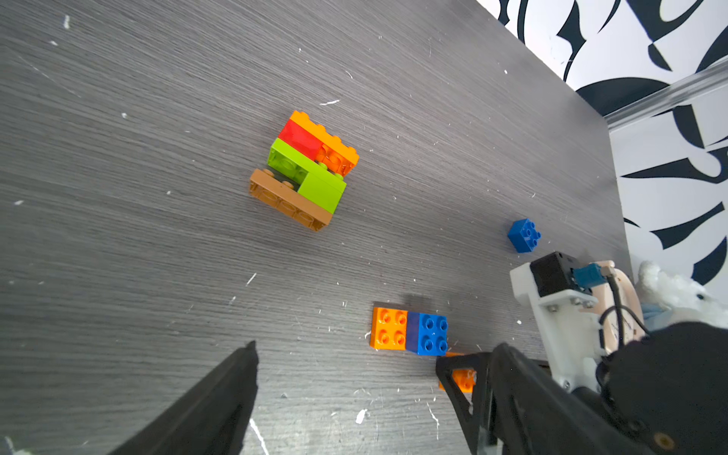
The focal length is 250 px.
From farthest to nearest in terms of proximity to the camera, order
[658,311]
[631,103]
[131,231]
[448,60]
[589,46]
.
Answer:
[631,103] → [589,46] → [658,311] → [448,60] → [131,231]

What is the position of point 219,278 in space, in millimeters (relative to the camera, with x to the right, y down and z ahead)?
(-108, 40, 183)

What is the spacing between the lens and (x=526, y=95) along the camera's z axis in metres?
0.477

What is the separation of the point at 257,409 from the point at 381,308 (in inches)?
4.51

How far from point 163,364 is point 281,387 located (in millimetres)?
77

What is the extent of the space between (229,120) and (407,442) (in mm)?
301

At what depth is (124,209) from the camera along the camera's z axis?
0.545 feet

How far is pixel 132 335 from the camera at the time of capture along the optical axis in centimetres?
15.5

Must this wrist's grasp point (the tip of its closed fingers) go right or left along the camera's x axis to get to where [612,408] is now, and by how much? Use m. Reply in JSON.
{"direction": "right", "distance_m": 0.141}

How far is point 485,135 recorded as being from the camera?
0.382 meters

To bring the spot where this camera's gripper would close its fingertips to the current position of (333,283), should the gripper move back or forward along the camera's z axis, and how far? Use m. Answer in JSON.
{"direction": "forward", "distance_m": 0.127}

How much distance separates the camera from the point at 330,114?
10.19 inches

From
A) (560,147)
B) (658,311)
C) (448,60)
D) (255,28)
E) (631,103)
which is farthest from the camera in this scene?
(631,103)

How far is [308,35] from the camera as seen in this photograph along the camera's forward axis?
26.7 cm

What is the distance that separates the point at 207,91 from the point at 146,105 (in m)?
0.043

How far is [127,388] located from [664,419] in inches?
11.36

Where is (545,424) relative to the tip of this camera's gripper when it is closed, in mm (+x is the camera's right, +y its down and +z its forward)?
(46, 0, -28)

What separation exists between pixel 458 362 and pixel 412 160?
0.199 meters

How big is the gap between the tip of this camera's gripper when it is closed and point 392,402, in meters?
0.166

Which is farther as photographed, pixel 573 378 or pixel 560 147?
pixel 560 147

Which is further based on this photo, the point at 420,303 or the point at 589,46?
the point at 589,46

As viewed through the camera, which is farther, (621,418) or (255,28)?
(255,28)

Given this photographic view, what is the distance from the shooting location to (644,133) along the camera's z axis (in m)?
0.632

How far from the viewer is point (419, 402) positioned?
238mm

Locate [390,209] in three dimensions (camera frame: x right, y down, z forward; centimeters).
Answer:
(2.3, -1.1, 27.0)

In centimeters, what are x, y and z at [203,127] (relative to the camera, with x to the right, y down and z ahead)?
(-13.0, -6.8, 20.0)

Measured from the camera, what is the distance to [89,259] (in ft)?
0.504
